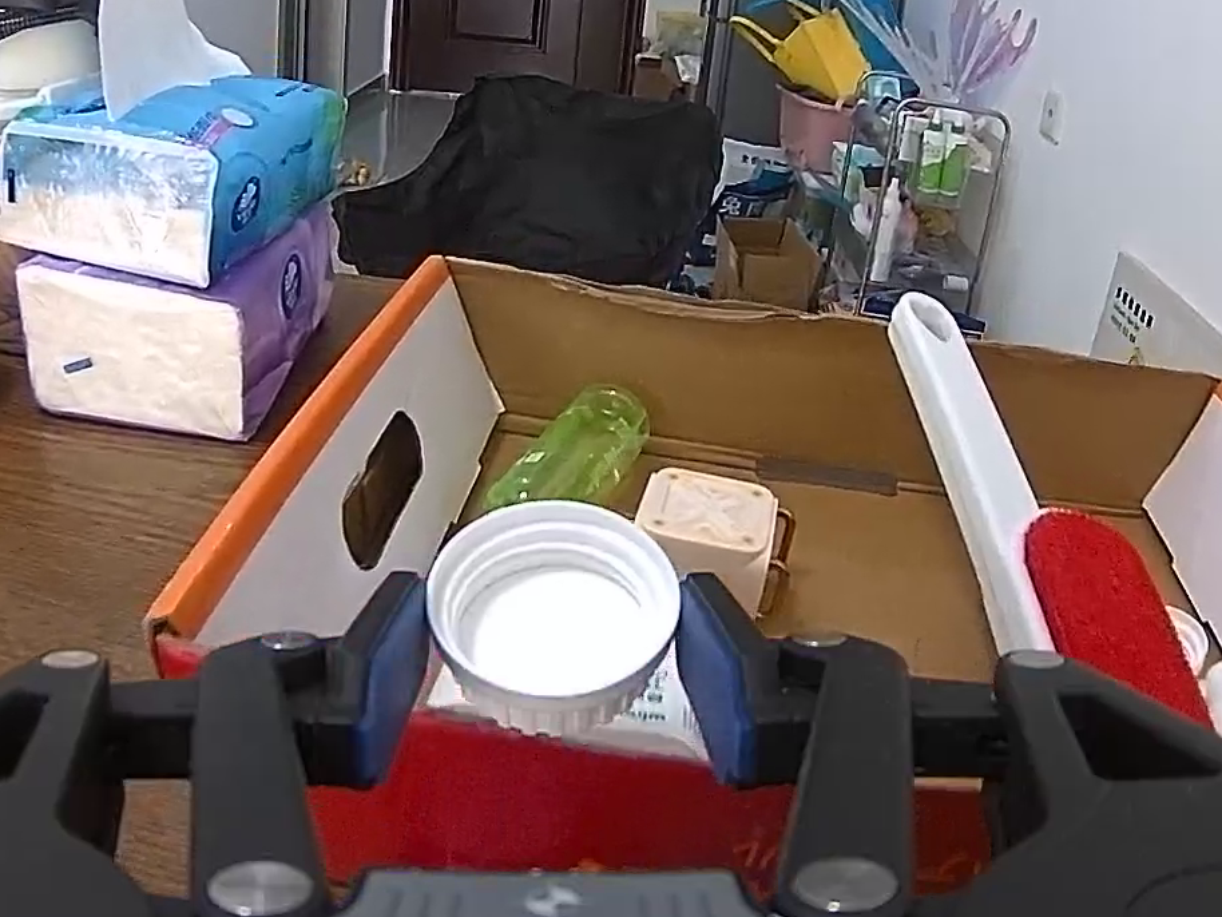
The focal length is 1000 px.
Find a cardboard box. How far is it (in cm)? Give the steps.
Location: (765, 259)
Edge pixels: (717, 255), (819, 269)
Size in the image = √((819 − 717)² + (269 − 255)²) = 103 px
Real size ≈ 23.1 cm
Distance = focal length × real size / size in the image = 1000 × 23.1 / 103 = 224.3 cm
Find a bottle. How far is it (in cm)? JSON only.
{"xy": [595, 440], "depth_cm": 34.8}
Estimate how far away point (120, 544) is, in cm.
31.0
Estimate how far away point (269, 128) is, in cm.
37.9
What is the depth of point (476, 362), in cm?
38.7
